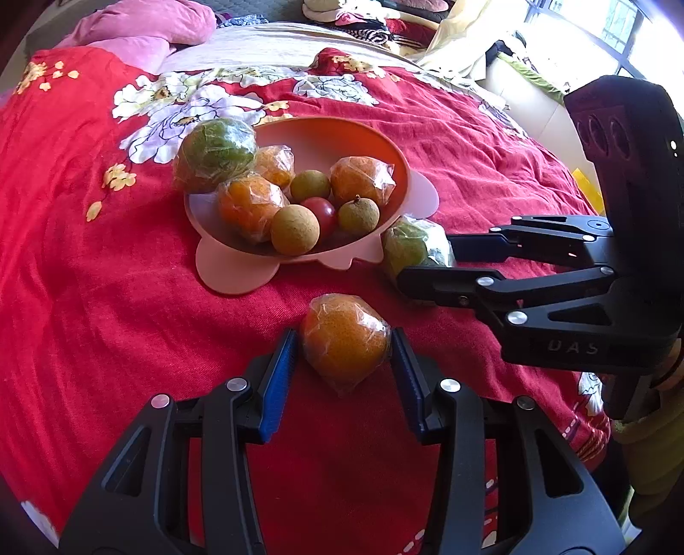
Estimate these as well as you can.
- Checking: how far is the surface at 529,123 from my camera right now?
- approx. 45.5 in
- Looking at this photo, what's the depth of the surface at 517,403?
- approx. 2.4 in
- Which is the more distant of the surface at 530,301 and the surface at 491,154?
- the surface at 491,154
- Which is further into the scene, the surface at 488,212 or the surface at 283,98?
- the surface at 283,98
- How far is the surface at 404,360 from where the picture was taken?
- approx. 3.6 in
